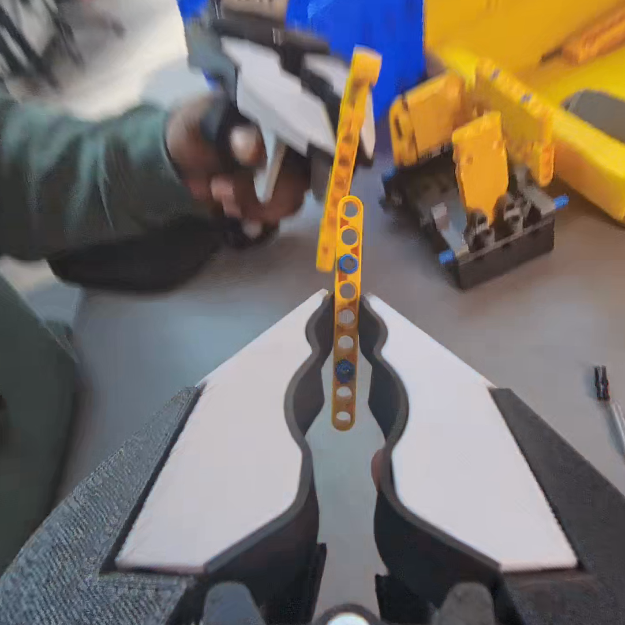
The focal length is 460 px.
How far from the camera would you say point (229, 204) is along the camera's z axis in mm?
297

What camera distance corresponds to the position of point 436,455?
3.02 inches

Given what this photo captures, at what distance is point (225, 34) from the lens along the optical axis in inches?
10.05

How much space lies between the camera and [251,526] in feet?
0.22

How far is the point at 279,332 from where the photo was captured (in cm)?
11.2

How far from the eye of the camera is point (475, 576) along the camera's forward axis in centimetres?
5.9

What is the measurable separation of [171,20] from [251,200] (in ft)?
11.76

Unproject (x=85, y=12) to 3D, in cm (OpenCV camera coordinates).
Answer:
(-163.9, -219.3, 376.5)

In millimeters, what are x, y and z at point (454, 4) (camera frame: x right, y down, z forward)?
(100, -210, 326)

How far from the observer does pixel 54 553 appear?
66 mm

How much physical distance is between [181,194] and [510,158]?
0.22 m

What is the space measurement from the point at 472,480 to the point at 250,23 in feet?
0.90

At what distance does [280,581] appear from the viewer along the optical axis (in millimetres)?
72

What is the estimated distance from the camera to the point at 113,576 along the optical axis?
0.204 ft

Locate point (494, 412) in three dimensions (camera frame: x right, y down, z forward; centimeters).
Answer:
(3.5, 1.9, 8.5)
